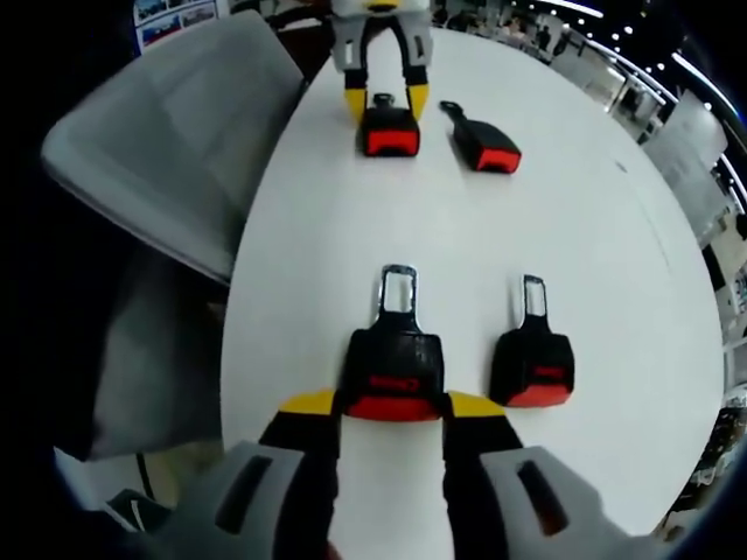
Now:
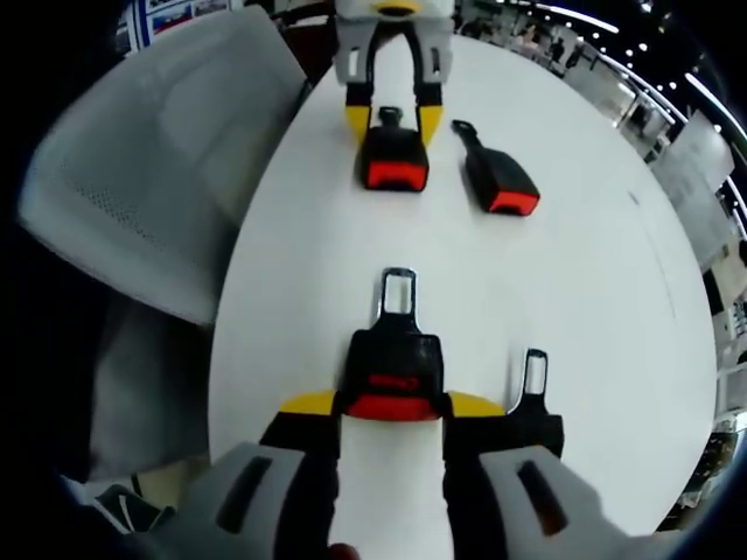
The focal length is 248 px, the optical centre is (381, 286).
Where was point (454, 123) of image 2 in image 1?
[442, 103]
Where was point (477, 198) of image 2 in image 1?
[465, 160]
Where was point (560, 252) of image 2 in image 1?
[547, 204]
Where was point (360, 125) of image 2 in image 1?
[358, 105]
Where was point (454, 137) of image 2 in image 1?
[442, 114]
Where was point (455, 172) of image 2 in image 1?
[444, 141]
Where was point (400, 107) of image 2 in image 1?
[392, 93]
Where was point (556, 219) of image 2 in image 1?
[541, 178]
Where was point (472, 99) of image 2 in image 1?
[459, 84]
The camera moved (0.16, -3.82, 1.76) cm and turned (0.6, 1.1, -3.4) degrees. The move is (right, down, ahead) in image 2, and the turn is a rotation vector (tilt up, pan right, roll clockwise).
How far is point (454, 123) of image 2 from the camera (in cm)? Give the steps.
Same point in image 1: (442, 103)
Lens distortion: too large to triangulate
Estimated depth: about 24.3 cm
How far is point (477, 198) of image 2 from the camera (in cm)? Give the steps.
Same point in image 1: (465, 160)
Lens distortion: too large to triangulate
Estimated depth: about 19.5 cm
